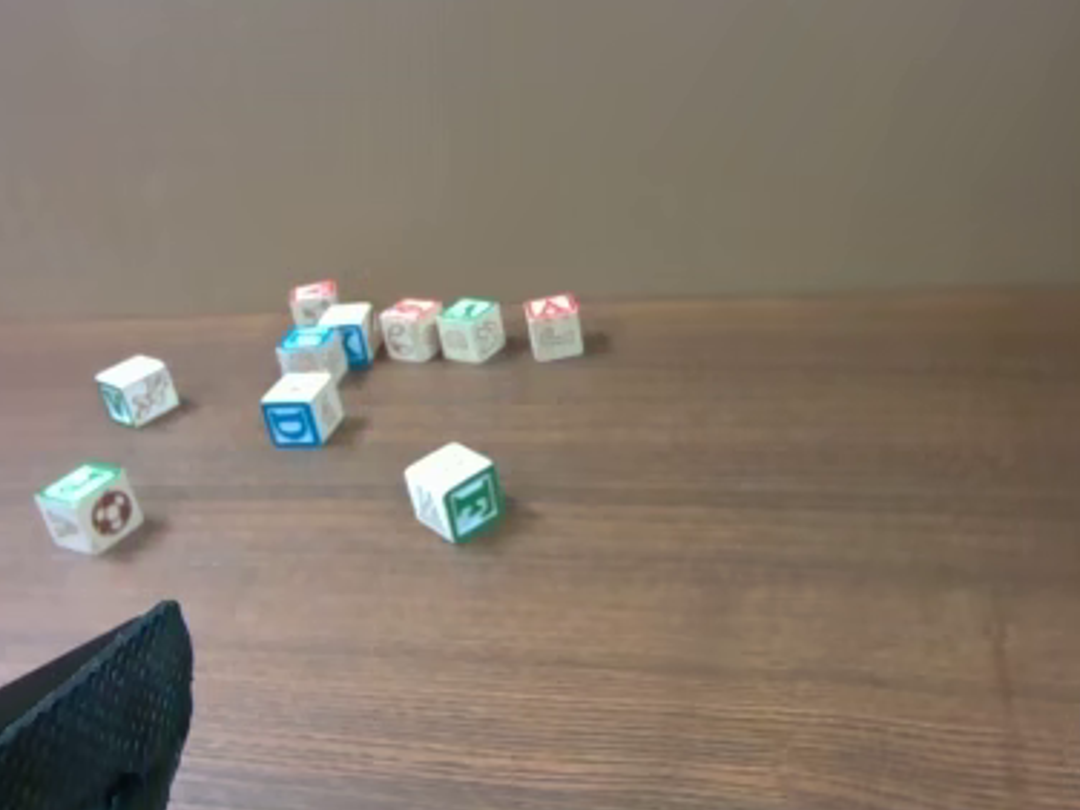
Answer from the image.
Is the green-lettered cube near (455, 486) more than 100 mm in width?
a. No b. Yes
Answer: a
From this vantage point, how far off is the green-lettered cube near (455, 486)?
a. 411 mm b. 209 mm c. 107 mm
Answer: a
